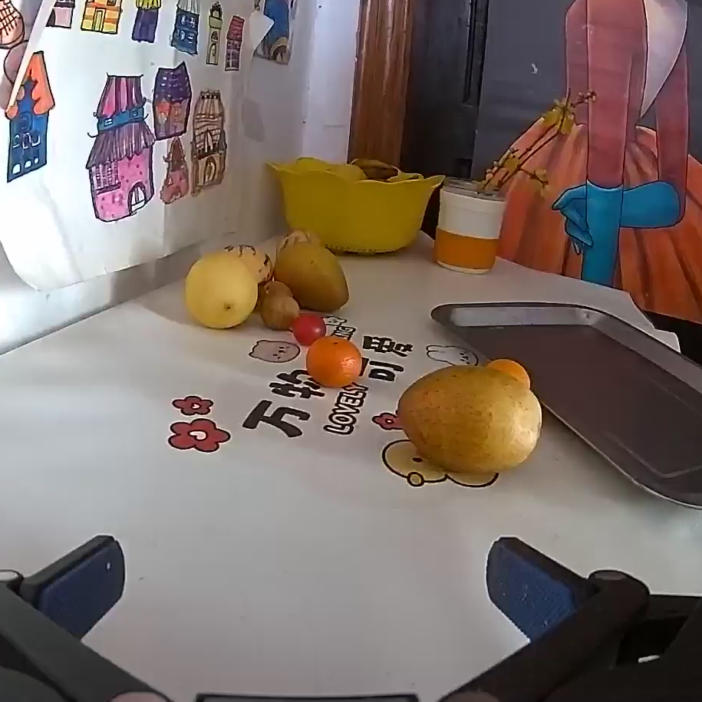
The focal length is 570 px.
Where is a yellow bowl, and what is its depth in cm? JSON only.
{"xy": [354, 212], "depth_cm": 60.6}
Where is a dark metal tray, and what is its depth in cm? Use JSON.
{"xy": [660, 416], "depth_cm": 34.1}
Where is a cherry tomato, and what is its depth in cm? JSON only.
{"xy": [307, 320], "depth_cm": 39.8}
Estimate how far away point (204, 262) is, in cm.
39.8
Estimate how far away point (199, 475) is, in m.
0.251
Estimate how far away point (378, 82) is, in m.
0.696
